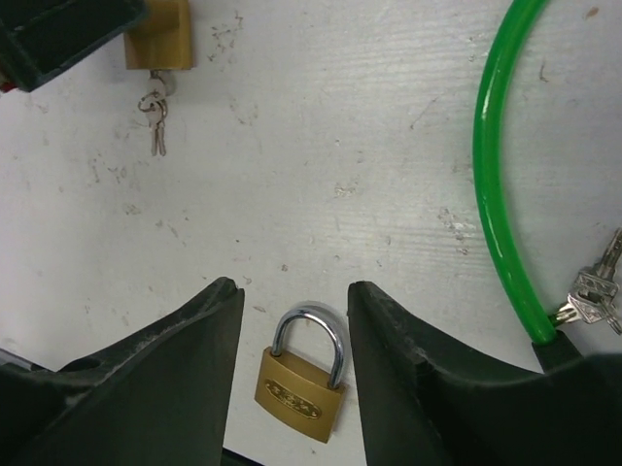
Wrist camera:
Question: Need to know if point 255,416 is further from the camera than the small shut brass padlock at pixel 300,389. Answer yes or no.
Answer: yes

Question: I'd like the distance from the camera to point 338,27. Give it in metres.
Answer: 0.238 metres

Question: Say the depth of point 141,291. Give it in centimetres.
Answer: 39.0 centimetres

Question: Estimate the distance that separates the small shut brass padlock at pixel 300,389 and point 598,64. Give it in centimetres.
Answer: 26.1 centimetres

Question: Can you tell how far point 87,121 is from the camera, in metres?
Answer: 0.362 metres

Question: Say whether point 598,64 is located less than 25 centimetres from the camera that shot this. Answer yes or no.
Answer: yes

